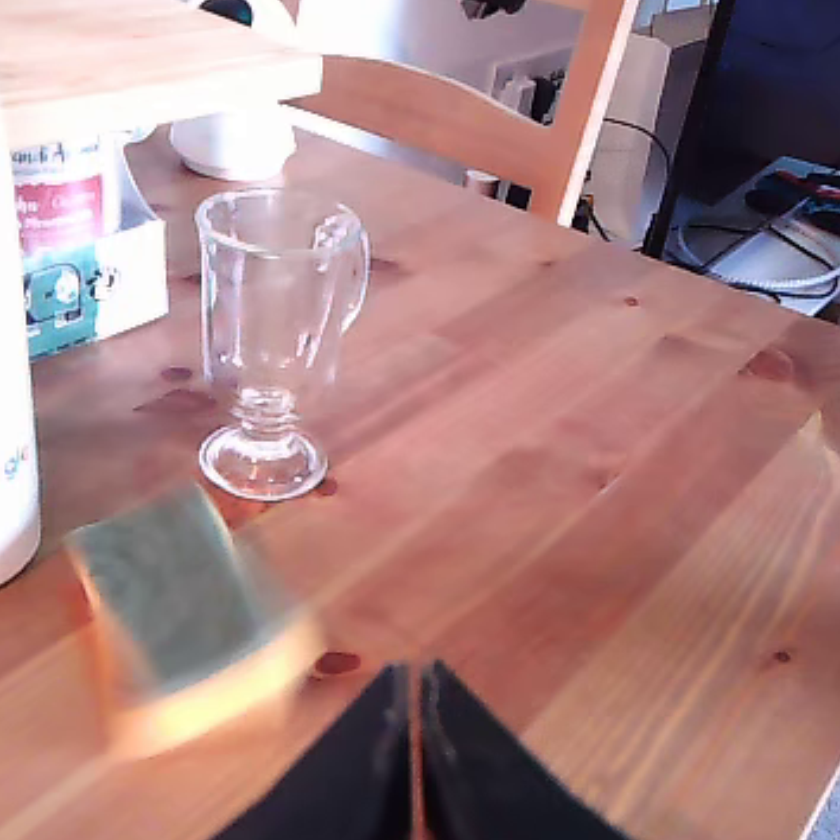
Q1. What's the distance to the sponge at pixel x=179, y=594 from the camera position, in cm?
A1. 36.4 cm

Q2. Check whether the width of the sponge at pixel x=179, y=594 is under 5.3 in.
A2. yes

